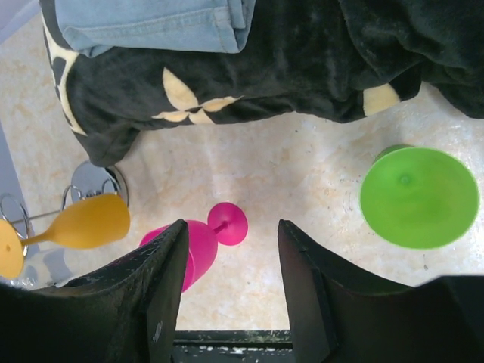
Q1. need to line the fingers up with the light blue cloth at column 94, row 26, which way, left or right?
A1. left

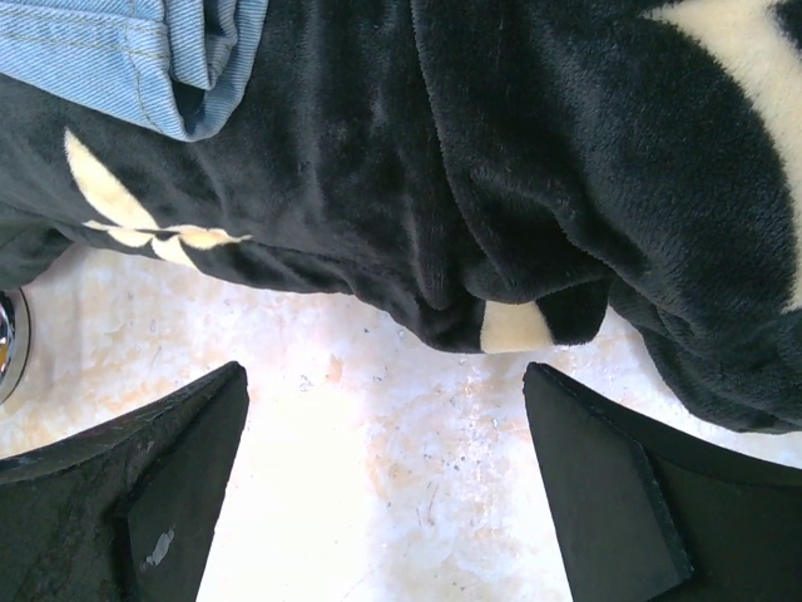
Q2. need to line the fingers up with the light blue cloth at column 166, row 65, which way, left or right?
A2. left

